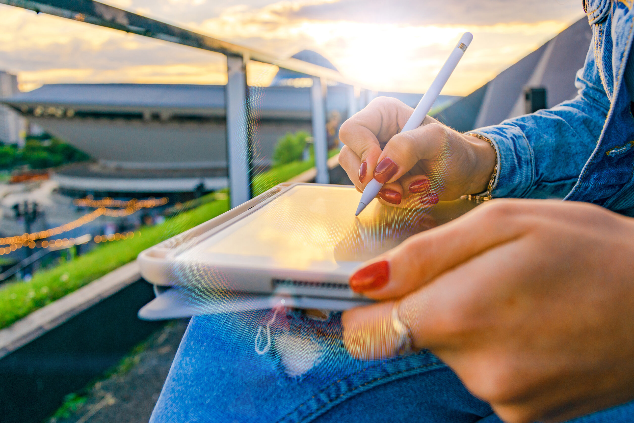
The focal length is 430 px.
Operator: How far from the camera would you say the white stylus pen is in inches? Roughly is fine.
Robot: Roughly 13 inches.
Operator: For this image, determine the depth of the point at (236, 292). Give it in inches. Roughly is fine.
Robot: Roughly 8 inches.
Operator: What is the Euclidean distance between the white stylus pen at (421, 110) and the gold bracelet at (492, 176) in inches? Roughly is fine.
Robot: Roughly 3 inches.
Operator: What's the z-distance of the gold bracelet from the camera in inches? Roughly is fine.
Robot: Roughly 14 inches.
Operator: Depth to the denim sleeve at (549, 141), please. Give it in inches. Roughly is fine.
Robot: Roughly 15 inches.
Operator: Distance of the silver ring at (401, 331) relative to the point at (293, 335) in inches? Roughly is fine.
Robot: Roughly 3 inches.
